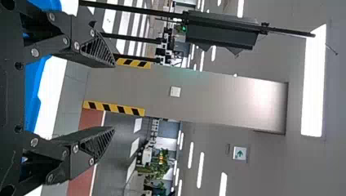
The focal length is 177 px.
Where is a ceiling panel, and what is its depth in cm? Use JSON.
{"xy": [314, 82], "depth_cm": 195.7}
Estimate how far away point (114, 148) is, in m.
3.954
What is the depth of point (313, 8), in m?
2.131
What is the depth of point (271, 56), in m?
2.863
